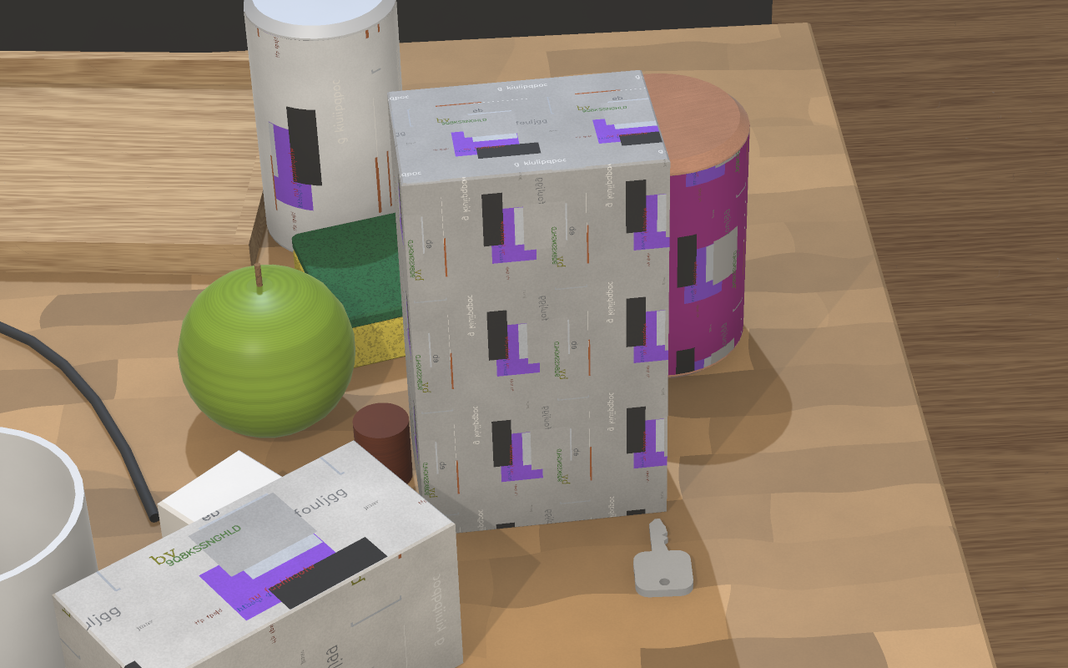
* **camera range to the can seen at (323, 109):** 1074 millimeters
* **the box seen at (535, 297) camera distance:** 913 millimeters
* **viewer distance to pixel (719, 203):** 1004 millimeters
